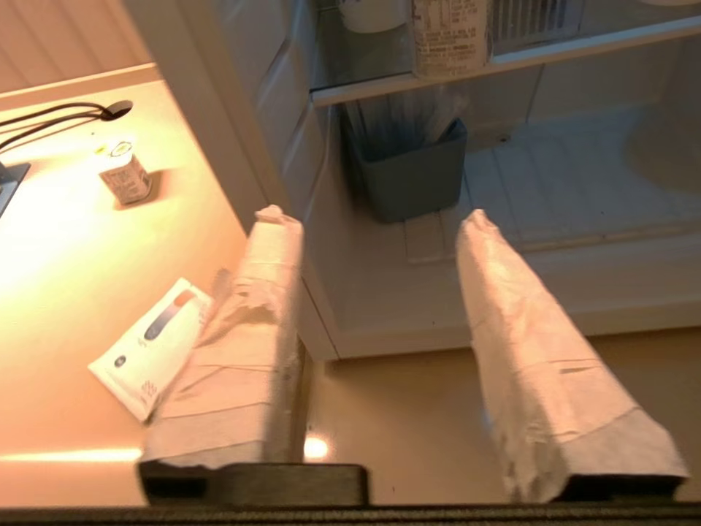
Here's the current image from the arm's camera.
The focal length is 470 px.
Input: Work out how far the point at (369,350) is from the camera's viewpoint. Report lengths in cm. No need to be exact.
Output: 37 cm.
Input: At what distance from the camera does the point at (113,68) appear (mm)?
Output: 828 mm.
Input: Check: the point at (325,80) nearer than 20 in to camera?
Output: Yes.
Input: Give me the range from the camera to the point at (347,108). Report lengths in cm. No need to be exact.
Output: 36 cm.
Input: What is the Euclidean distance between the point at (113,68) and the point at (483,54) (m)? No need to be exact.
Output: 0.79 m.
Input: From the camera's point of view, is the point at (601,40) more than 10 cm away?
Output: Yes.
